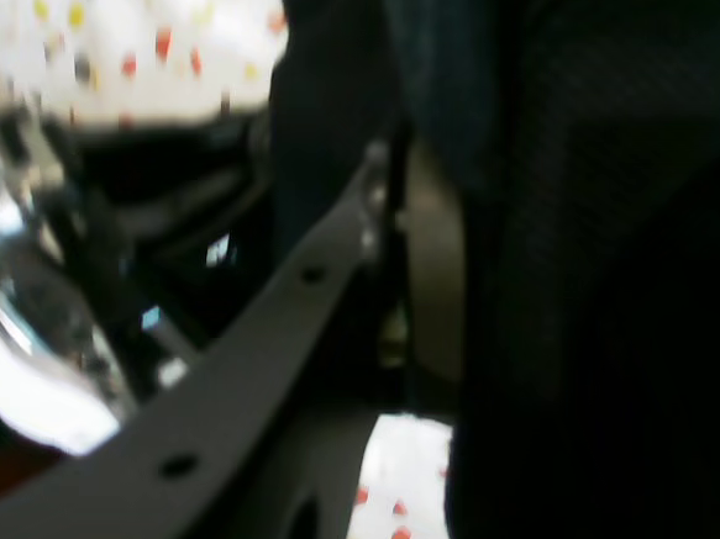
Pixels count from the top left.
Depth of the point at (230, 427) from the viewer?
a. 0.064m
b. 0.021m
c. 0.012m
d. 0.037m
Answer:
a
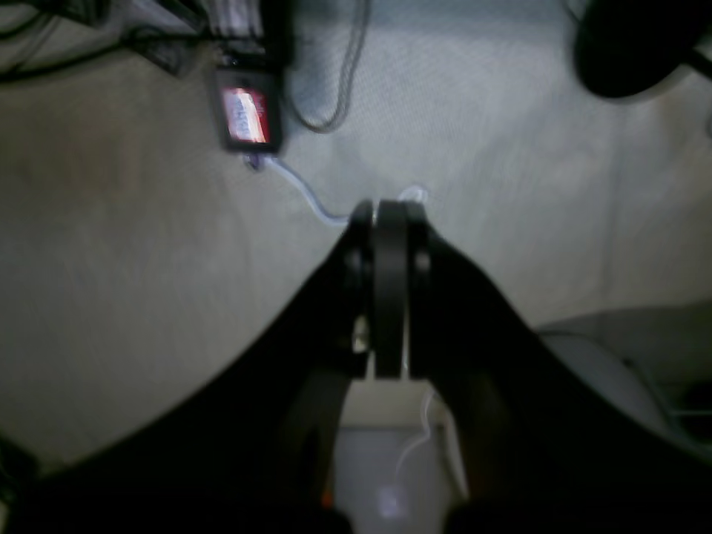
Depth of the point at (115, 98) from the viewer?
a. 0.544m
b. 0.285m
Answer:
b
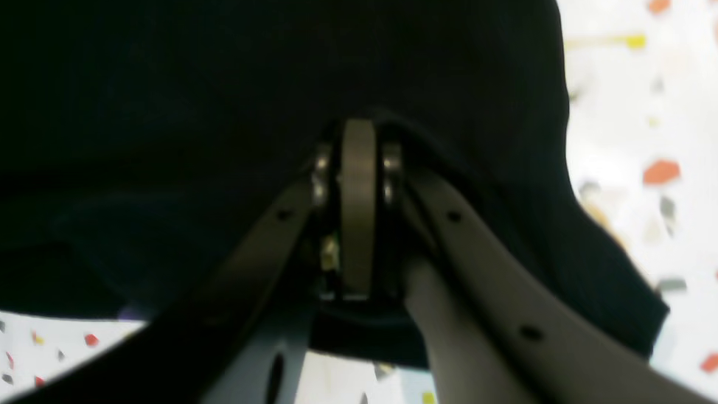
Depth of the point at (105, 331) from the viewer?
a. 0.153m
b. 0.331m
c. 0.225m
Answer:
c
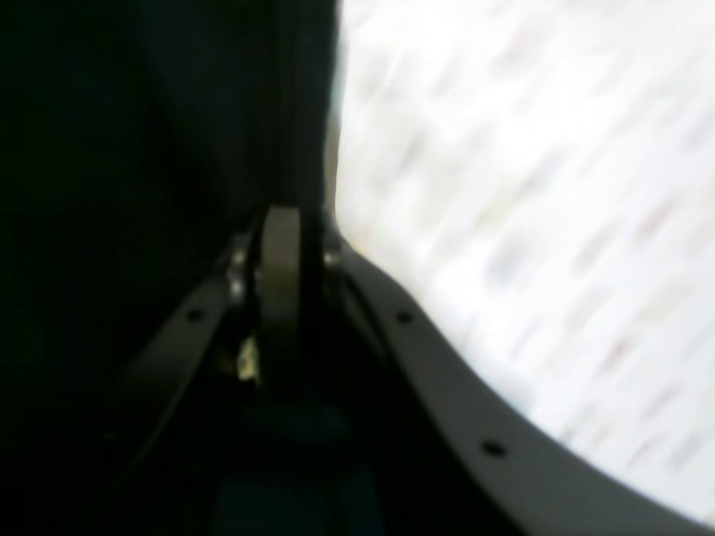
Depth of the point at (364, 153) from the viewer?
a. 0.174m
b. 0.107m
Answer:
a
